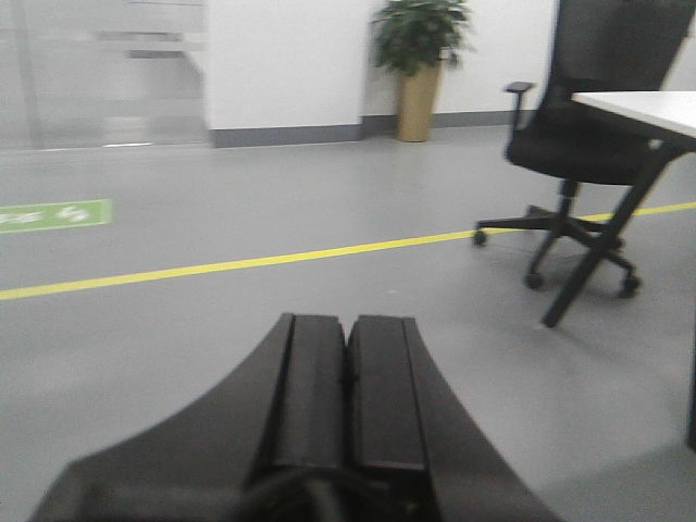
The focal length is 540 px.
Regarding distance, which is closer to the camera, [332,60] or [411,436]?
[411,436]

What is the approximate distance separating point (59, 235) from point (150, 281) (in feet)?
1.949

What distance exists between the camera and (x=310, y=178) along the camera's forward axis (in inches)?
120.92

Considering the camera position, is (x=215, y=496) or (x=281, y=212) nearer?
(x=215, y=496)

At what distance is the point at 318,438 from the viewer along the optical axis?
0.286 feet

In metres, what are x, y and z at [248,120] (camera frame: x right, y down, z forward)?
(-0.556, -0.749, 3.437)

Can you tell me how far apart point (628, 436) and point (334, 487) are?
152.6 centimetres

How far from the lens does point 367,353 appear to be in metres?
0.106

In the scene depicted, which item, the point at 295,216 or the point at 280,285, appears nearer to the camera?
the point at 280,285

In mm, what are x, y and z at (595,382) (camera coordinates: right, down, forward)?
(734, 410, 1527)

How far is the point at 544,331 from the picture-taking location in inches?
68.84

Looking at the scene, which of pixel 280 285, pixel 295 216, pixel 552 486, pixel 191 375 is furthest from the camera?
pixel 295 216

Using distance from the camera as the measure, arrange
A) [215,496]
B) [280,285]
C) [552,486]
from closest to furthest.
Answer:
1. [215,496]
2. [552,486]
3. [280,285]

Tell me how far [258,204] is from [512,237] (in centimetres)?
122.0

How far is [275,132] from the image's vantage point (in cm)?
353.2

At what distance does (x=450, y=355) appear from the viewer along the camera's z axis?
160.7 cm

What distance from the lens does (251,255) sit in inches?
85.39

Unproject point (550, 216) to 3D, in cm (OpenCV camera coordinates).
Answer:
(90.1, -8.4, 225.8)

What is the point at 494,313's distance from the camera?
183.4cm

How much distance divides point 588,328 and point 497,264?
0.485m

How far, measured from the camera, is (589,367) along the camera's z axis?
5.208 feet

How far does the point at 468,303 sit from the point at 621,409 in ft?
1.911

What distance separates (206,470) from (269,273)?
77.98 inches
